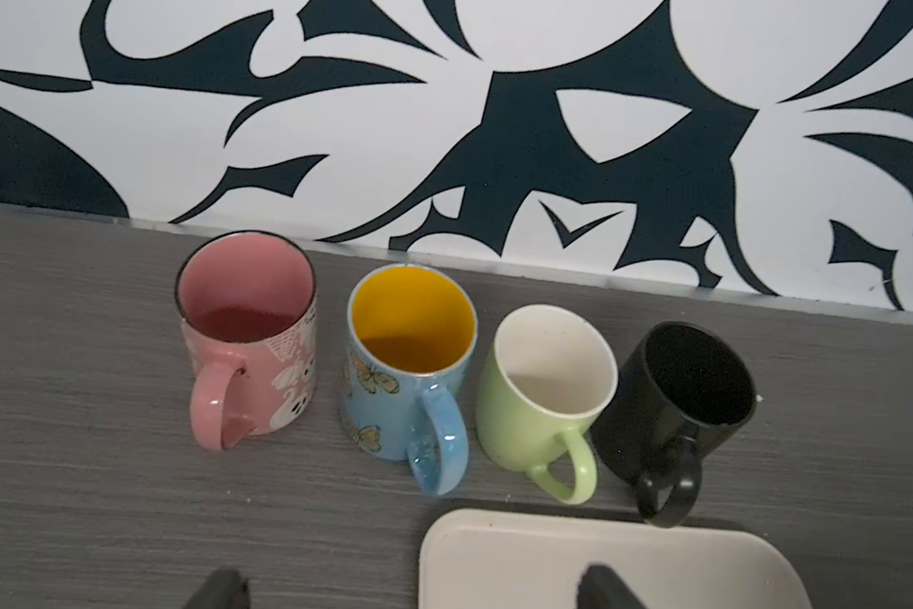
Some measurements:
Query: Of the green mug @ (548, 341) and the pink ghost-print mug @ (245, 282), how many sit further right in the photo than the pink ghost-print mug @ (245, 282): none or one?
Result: one
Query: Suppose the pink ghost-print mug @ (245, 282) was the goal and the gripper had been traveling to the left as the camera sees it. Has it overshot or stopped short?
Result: stopped short
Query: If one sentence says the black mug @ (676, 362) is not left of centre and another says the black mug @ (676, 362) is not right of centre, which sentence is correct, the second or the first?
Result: the first
